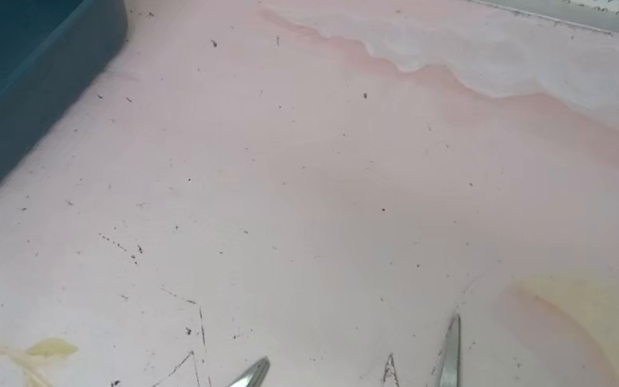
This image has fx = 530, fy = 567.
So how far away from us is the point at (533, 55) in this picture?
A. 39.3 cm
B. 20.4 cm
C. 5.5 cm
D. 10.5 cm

A. 39.3 cm

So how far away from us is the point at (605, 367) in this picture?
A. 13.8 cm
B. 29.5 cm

B. 29.5 cm

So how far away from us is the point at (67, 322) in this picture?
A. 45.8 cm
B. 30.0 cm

B. 30.0 cm

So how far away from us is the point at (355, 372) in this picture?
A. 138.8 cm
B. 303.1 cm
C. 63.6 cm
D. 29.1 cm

D. 29.1 cm

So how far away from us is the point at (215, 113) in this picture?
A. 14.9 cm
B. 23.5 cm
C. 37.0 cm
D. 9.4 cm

C. 37.0 cm

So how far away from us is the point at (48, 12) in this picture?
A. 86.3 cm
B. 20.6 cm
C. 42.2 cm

C. 42.2 cm

